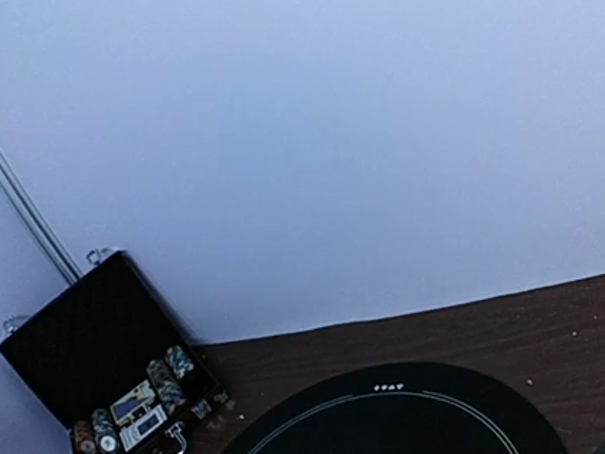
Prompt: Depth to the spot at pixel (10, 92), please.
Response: 76.1 centimeters

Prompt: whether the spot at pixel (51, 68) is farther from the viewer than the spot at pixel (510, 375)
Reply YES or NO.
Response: YES

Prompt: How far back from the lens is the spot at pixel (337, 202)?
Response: 66.2 centimeters

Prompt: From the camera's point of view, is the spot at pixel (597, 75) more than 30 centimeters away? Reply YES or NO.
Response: YES

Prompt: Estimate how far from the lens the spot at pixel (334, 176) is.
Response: 64.2 centimeters

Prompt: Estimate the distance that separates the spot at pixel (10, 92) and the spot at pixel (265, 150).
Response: 51.3 centimeters

